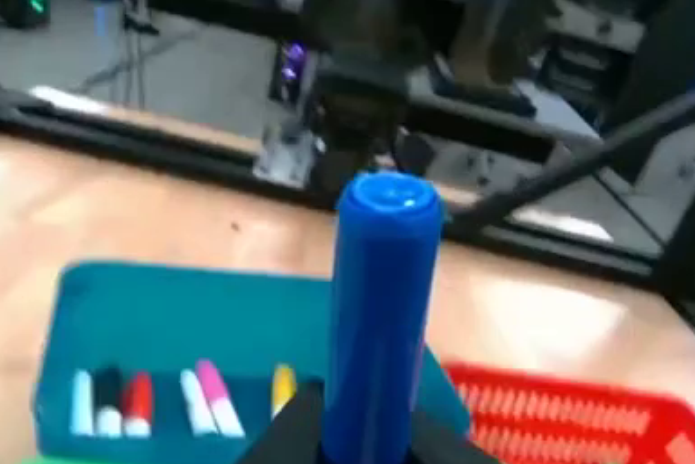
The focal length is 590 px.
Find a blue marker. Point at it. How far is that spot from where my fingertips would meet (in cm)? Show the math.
Where the fingertips would meet: pixel (340, 411), depth ≈ 11.0 cm
Blue marker: pixel (392, 204), depth ≈ 6.3 cm
Forward = object depth − fingertip depth = 6.3 − 11.0 = -4.7 cm
Right of the fingertips ≈ 0.1 cm
Down from the fingertips ≈ -3.0 cm
Distance = √(forward² + right² + down²) = √((-4.7)² + 0.1² + (-3.0)²) = 5.6 cm
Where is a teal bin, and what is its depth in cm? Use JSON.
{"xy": [147, 318], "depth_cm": 31.5}
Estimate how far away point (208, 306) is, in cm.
32.1
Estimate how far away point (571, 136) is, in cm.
84.6
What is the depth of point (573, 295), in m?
0.550
